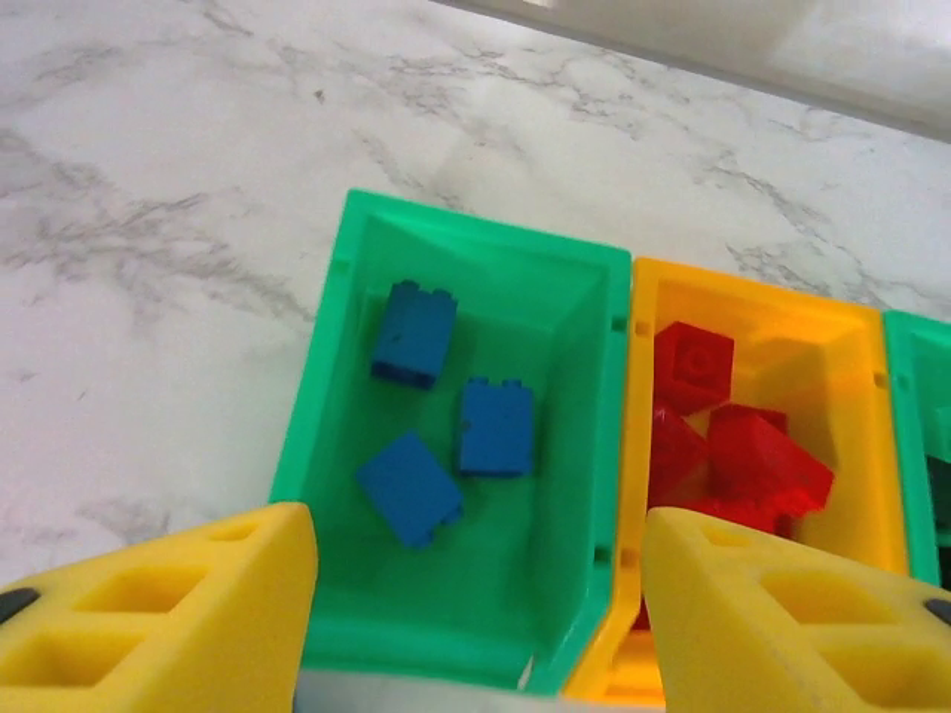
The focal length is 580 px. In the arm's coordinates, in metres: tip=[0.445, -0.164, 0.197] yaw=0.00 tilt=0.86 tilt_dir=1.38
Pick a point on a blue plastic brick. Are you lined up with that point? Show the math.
Blue plastic brick: pixel (413, 493)
Where the gripper would land if it went straight down: (400, 540)
Error right in the image: about 0.005 m
Error up in the image: about 0.019 m
Image right, in the arm's axes = (cos(yaw), sin(yaw)) = (cos(0.00), sin(0.00)) = (1.000, 0.000)
Image up, in the arm's axes = (-sin(yaw), cos(yaw)) = (0.000, 1.000)
Move = error right * image right + error up * image up = 0.005 * (1.000, 0.000) + 0.019 * (0.000, 1.000) = (0.005, 0.019) m
Goal = tip + move = (0.445, -0.164) + (0.005, 0.019) = (0.450, -0.145) m
Distance to move = sqrt(0.005^2 + 0.019^2) = 0.01965 m
Lined up (within 0.02 m)? 0.01965 < 0.02, so yes
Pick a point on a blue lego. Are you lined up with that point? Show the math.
Blue lego: pixel (497, 444)
Where the gripper would land if it went straight down: (400, 540)
Error right in the image: about 0.040 m
Error up in the image: about 0.041 m
Image right, in the arm's axes = (cos(yaw), sin(yaw)) = (cos(0.00), sin(0.00)) = (1.000, 0.000)
Image up, in the arm's axes = (-sin(yaw), cos(yaw)) = (0.000, 1.000)
Move = error right * image right + error up * image up = 0.040 * (1.000, 0.000) + 0.041 * (0.000, 1.000) = (0.040, 0.041) m
Goal = tip + move = (0.445, -0.164) + (0.040, 0.041) = (0.485, -0.123) m
Distance to move = sqrt(0.040^2 + 0.041^2) = 0.057 m
Lined up (within 0.02 m)? 0.057 >= 0.02, so no
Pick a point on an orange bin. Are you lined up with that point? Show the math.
Orange bin: pixel (810, 352)
Where the gripper would land if it went straight down: (400, 540)
Error right in the image: about 0.192 m
Error up in the image: about 0.089 m
Image right, in the arm's axes = (cos(yaw), sin(yaw)) = (cos(0.00), sin(0.00)) = (1.000, 0.000)
Image up, in the arm's axes = (-sin(yaw), cos(yaw)) = (0.000, 1.000)
Move = error right * image right + error up * image up = 0.192 * (1.000, 0.000) + 0.089 * (0.000, 1.000) = (0.192, 0.089) m
Goal = tip + move = (0.445, -0.164) + (0.192, 0.089) = (0.637, -0.075) m
Distance to move = sqrt(0.192^2 + 0.089^2) = 0.212 m
Lined up (within 0.02 m)? 0.212 >= 0.02, so no
